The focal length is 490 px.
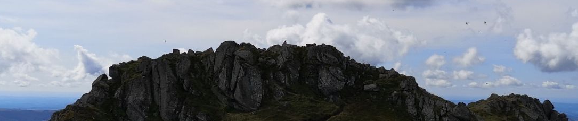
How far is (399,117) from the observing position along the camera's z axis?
78017 mm

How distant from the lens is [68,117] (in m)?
78.0

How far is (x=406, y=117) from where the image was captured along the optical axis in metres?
78.5

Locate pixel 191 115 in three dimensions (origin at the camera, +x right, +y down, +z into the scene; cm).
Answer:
(-1551, 888, 7879)

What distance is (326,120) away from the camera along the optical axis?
7582cm

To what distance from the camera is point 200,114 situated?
7850 cm

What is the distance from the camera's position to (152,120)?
80.6 meters

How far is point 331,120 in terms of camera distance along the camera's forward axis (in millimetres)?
74797

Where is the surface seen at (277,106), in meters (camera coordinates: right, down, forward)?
(-1.89, 7.53, 79.38)

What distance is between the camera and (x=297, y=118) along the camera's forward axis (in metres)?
75.4

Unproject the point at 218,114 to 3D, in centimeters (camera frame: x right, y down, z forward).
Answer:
(-1139, 871, 7946)

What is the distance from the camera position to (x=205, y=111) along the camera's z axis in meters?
79.2
